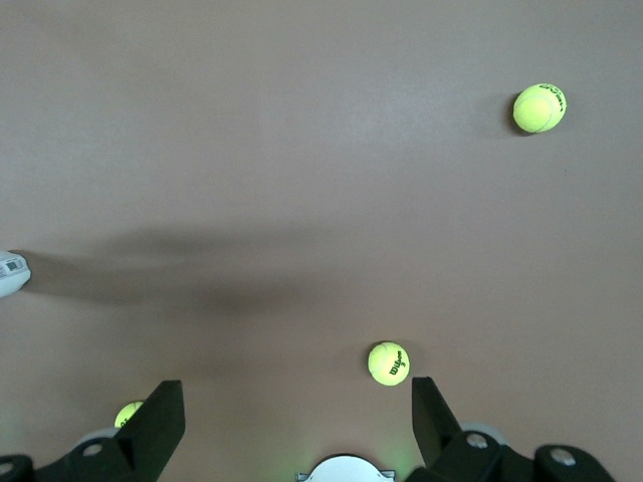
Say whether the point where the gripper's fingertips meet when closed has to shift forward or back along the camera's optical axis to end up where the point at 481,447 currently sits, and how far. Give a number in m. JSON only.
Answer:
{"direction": "back", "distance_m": 0.062}

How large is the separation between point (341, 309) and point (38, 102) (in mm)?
589

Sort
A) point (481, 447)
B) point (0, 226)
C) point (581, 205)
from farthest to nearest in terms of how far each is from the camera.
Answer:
point (0, 226) > point (581, 205) > point (481, 447)

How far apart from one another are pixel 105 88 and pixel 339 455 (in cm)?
75.0

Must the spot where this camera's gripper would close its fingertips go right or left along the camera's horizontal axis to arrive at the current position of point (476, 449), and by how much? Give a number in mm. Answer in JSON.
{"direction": "right", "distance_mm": 51}

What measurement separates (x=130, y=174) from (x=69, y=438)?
0.529 metres

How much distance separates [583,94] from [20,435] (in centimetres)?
114.9

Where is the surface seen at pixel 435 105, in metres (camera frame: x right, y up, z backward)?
(0.170, 0.208, -0.590)

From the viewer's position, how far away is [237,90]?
0.595 m

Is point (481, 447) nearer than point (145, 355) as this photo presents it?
Yes

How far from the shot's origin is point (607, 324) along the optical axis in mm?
652

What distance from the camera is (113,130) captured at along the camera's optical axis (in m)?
0.615

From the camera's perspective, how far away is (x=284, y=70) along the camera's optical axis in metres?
0.586

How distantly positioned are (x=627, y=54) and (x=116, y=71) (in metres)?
0.766

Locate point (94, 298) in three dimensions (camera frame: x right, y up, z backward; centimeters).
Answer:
(-40.2, -9.9, -67.7)

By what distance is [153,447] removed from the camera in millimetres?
130

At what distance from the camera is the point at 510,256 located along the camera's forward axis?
0.635 m

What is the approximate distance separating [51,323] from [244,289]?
0.359 m

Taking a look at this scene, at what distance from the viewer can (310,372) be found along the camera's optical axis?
692 mm

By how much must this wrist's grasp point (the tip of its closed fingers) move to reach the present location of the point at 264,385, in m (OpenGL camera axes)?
(-0.096, -0.198, -0.537)

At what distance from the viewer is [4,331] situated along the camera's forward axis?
69.6cm

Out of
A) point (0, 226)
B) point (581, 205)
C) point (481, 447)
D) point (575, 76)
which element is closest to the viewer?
point (481, 447)

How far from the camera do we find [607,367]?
66.7 cm

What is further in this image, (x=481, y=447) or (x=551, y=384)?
(x=551, y=384)

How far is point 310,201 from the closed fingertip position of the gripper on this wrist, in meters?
0.480

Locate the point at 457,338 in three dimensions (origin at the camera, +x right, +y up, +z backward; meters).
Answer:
(0.230, -0.166, -0.668)
